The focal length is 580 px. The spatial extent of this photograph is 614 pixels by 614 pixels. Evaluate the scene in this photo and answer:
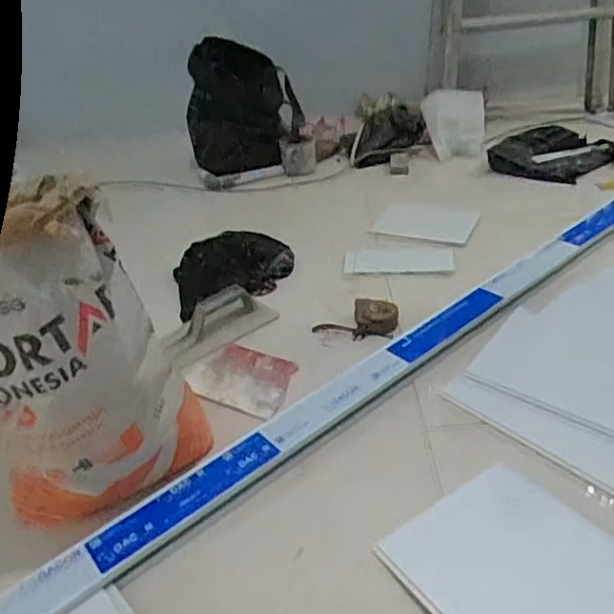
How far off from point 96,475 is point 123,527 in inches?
2.86

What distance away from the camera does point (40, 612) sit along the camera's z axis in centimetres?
58.1

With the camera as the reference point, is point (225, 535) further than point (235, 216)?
No

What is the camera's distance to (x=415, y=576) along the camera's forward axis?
606 mm

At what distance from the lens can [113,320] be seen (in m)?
0.588

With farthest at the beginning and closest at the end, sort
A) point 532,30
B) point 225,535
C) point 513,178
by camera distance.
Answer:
1. point 532,30
2. point 513,178
3. point 225,535

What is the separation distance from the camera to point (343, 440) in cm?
78.9

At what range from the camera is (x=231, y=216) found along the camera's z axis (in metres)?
1.563

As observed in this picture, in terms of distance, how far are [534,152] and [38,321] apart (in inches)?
54.17

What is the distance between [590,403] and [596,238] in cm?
32.1

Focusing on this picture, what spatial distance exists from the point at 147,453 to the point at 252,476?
131 millimetres

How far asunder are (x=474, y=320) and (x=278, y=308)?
1.119 ft

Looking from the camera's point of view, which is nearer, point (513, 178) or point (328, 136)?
point (513, 178)

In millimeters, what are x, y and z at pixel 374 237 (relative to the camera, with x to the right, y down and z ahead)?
(142, -146, 1231)

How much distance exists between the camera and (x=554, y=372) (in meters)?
1.034

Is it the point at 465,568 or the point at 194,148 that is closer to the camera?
the point at 465,568

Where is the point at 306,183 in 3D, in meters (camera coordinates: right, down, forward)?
(-0.001, -0.330, 1.558)

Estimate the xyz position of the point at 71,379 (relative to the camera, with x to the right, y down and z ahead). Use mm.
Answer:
(-229, 71, 564)

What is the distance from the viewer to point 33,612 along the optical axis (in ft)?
1.905

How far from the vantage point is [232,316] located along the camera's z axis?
3.392ft

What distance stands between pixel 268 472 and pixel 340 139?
1261 millimetres

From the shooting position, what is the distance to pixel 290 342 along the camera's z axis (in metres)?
0.987

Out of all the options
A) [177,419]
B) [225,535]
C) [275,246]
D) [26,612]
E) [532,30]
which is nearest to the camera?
[26,612]
